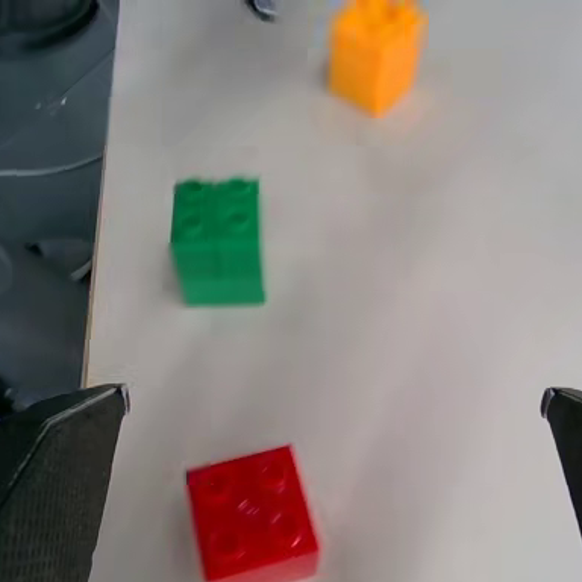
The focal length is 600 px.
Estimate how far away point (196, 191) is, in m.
0.210
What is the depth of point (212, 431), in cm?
20.4
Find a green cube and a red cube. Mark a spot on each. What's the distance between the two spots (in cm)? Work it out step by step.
Green cube: pixel (214, 235), depth ≈ 20.1 cm
Red cube: pixel (252, 519), depth ≈ 15.6 cm
Gap in the image plane ≈ 8.5 cm
Depth gap = 20.1 - 15.6 = 4.5 cm
Straight-line distance = √(gap in the image plane² + depth gap²) = √(8.5² + 4.5²) = 9.6 cm
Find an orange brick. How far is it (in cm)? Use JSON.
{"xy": [376, 34], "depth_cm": 25.6}
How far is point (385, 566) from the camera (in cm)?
18.3
